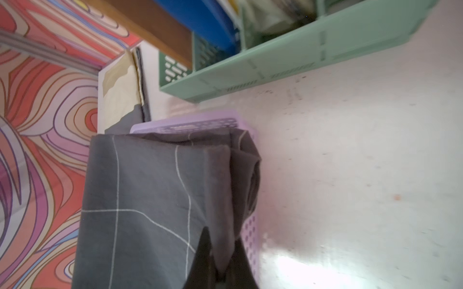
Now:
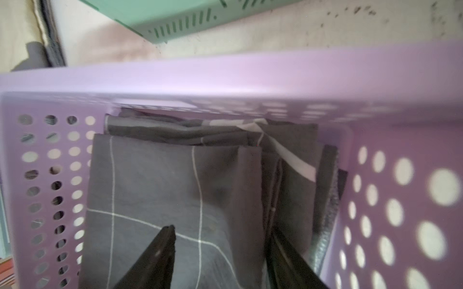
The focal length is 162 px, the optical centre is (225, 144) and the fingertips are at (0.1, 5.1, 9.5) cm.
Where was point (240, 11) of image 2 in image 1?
[226, 92]
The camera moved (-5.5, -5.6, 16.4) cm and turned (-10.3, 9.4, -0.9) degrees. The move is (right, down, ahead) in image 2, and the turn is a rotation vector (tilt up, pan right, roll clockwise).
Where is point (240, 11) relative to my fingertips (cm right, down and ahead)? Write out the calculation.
In image 1: (226, 92)
Lens distortion: small
With the camera's turn undone = (226, 92) rotated by (10.3, -9.4, 0.9) degrees = (199, 56)
Shift in y = 56 - 11 = 45 px
Pixels from centre = 56 - 144 = -88 px
Depth = (focal length · move down - pixels from centre · move ahead) / shift = (162 · (-5.6) - (-88) · 16.4) / 45 = (-907.2 - (-1443.2)) / 45 = 536 / 45 = 11.9 cm
Right of the camera ≈ 1.1 cm
Down from the camera ≈ -9.1 cm
From the fingertips = (right, down, depth) - fingertips = (1.1, -9.1, 11.9) - (0.1, 5.1, 9.5) = (1.0, -14.2, 2.4) cm
Between the fingers? no
